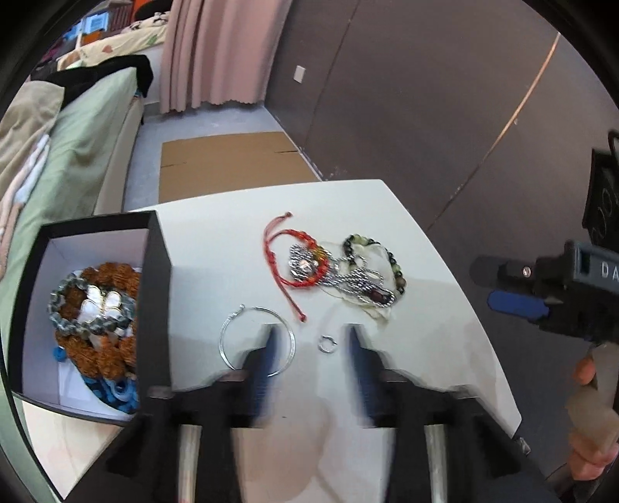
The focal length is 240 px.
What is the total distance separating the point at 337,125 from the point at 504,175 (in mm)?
657

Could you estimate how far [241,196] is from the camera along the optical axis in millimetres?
215

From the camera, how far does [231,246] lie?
18.3 cm

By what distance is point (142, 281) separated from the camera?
9.3 centimetres

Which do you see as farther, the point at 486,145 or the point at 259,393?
the point at 486,145

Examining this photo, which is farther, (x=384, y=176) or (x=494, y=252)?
(x=384, y=176)

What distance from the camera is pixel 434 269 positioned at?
229 millimetres

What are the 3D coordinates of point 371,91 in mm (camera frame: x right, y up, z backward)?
(201, 598, -617)

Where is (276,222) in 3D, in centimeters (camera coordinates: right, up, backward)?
(-3.1, 4.1, -20.7)

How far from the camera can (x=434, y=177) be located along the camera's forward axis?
1.782 ft

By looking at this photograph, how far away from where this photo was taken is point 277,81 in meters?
1.127

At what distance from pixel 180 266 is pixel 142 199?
0.802 meters

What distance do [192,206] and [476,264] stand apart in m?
0.227

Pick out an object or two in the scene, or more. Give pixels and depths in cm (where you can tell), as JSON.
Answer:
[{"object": "white table", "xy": [426, 317], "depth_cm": 19.4}, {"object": "small silver ring", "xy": [328, 343]}, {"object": "silver chain", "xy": [348, 281]}, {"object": "open black box", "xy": [157, 271], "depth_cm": 11.9}, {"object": "green-and-black bead bracelet", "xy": [389, 255]}, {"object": "pink curtain", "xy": [224, 50]}]

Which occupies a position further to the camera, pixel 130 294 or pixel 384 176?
pixel 384 176

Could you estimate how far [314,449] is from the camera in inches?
4.67

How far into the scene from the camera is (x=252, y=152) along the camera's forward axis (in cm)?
99.8

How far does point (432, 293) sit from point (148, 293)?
0.755ft
